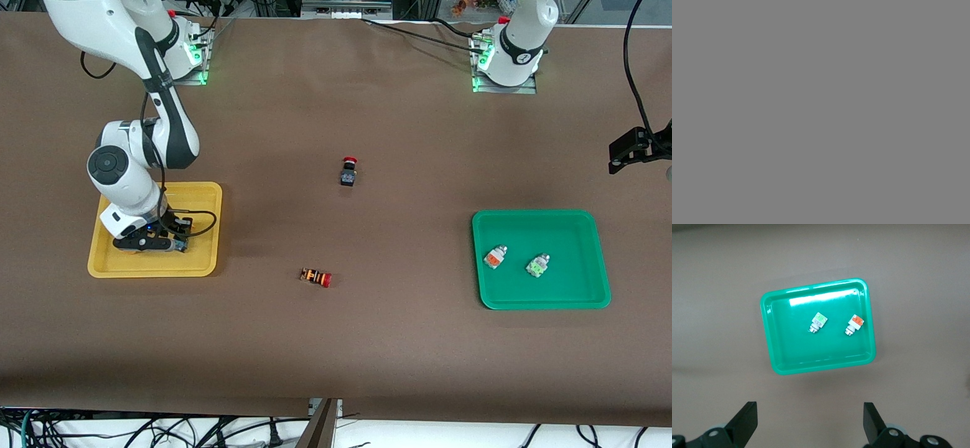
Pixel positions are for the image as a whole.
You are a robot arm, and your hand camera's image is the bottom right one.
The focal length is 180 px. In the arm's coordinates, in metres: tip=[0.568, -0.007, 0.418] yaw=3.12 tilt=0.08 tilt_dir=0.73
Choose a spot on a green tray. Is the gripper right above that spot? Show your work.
Green tray: at (793, 350)
Spot straight below the gripper: (827, 338)
Gap right in the picture ≈ -0.114 m
Gap up in the picture ≈ -0.039 m
Picture right, in the arm's axes = (cos(yaw), sin(yaw)) = (cos(3.12), sin(3.12)) = (-1.000, 0.022)
Picture up, in the arm's axes = (-sin(yaw), cos(yaw)) = (-0.022, -1.000)
Move = gap right · picture right + gap up · picture up = -0.114 · (-1.000, 0.022) + (-0.039) · (-0.022, -1.000) = (0.115, 0.036) m
Goal = tip + move = (0.568, -0.007) + (0.115, 0.036) = (0.683, 0.029) m
Distance to move = √(0.115² + 0.036²) = 0.121 m
Lined up (within 0.02 m)? 0.121 ≥ 0.02, so no
